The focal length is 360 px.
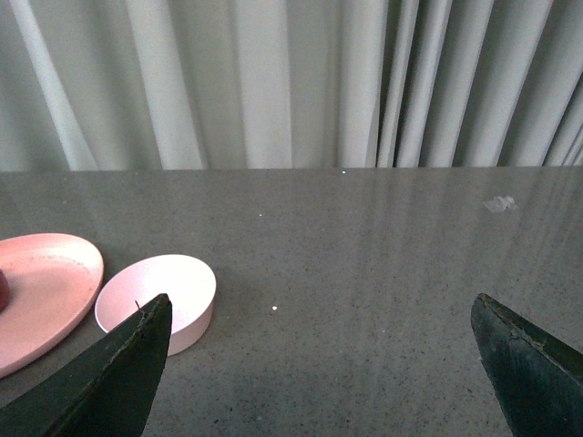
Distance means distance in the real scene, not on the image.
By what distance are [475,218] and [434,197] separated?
85 mm

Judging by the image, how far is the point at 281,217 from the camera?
58.1 cm

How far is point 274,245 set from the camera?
1.692ft

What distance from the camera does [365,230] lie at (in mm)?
545

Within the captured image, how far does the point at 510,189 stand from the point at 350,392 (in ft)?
1.716

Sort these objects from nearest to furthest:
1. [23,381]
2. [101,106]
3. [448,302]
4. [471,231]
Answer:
[23,381] → [448,302] → [471,231] → [101,106]

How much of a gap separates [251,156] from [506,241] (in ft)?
1.533

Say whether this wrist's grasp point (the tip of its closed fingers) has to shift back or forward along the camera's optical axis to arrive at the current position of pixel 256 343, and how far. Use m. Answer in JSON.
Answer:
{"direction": "forward", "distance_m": 0.272}

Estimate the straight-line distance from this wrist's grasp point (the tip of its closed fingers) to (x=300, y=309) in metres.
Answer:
0.320

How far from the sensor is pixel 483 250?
501 millimetres

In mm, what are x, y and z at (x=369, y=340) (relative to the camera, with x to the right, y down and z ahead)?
(80, 122, 376)

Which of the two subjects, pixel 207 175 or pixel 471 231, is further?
pixel 207 175

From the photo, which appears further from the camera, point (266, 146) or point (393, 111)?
point (266, 146)

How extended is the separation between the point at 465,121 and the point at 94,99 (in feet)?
2.258

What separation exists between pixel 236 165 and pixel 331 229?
29.8cm

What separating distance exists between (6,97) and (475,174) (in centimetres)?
90.8

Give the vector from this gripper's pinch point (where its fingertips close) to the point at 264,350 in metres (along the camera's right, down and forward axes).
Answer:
(-0.035, 0.106, 0.265)

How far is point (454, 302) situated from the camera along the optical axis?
41.8cm

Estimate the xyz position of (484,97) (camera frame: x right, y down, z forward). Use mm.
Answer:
(343, -223, 642)

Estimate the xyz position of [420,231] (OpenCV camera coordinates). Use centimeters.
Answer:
(19.2, 1.3, 54.2)

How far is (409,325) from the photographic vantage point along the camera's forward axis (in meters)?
0.390

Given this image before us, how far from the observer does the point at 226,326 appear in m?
0.392

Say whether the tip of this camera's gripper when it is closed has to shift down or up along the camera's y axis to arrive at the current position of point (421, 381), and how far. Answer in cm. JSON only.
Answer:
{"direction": "down", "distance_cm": 12.5}

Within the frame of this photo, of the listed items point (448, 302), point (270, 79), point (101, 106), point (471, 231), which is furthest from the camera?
point (101, 106)

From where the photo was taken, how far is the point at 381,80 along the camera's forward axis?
2.004ft

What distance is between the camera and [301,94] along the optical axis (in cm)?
64.0

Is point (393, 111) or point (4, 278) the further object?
point (393, 111)
